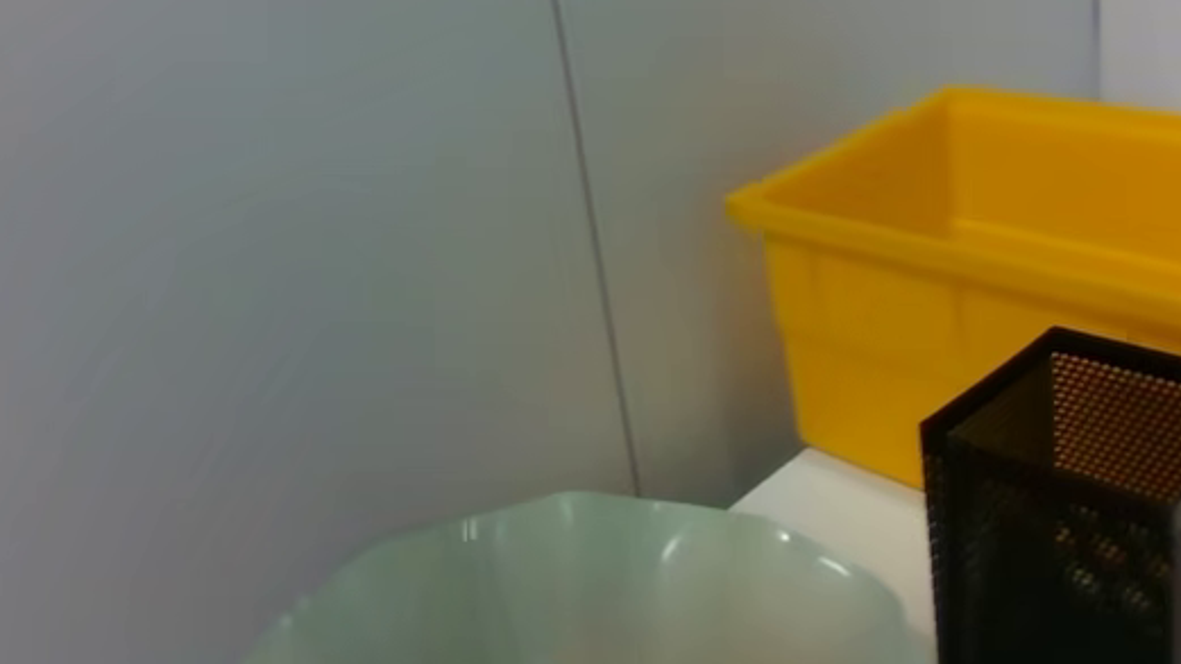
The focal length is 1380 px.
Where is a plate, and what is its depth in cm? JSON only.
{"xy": [422, 640], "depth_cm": 46.2}
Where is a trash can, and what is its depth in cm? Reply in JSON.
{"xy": [966, 254], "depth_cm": 46.0}
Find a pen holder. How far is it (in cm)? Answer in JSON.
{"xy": [1068, 547], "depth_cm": 36.4}
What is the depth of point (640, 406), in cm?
56.6
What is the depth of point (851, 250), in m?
0.501
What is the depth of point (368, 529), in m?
0.478
